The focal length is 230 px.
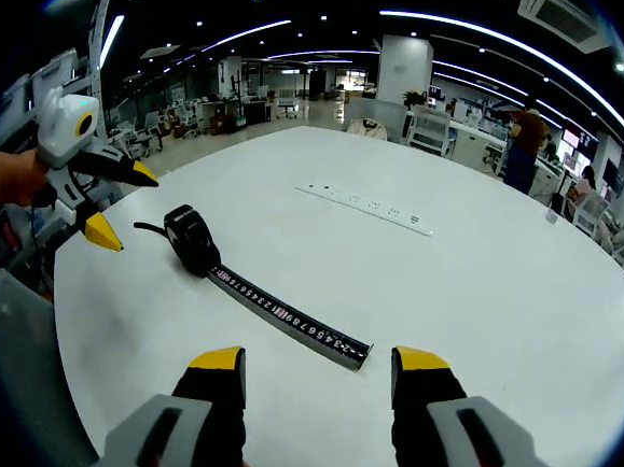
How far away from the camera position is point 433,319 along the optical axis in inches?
9.30

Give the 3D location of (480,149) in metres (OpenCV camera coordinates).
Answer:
(2.022, -1.063, 2.085)

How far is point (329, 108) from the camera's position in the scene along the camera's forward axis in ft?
16.169

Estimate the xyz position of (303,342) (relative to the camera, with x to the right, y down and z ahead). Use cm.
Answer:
(-1.0, 11.3, 21.7)

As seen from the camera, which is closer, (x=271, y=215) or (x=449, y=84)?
(x=271, y=215)

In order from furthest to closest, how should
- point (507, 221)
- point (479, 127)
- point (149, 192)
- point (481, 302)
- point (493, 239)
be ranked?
1. point (479, 127)
2. point (149, 192)
3. point (507, 221)
4. point (493, 239)
5. point (481, 302)

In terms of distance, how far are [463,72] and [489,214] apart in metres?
6.572

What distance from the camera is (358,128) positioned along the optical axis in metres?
1.425

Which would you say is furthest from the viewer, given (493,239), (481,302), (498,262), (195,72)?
(195,72)

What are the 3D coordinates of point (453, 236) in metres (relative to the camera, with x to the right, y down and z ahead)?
(0.262, 0.003, 0.367)

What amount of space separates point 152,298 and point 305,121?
4.896 meters

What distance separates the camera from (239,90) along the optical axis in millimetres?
4343

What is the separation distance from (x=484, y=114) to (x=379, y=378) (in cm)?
652.3

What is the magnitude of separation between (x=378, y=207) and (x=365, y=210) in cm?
3.3

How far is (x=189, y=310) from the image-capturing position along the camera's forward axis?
0.243 m

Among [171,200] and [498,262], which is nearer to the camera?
[498,262]

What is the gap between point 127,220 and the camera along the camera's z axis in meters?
0.408

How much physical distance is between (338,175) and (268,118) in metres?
5.090

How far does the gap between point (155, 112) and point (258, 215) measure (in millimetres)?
4951

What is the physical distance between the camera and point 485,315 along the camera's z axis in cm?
23.0

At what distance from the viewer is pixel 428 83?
3.946 meters

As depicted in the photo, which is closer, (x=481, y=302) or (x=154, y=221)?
(x=481, y=302)

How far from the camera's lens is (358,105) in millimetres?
1447
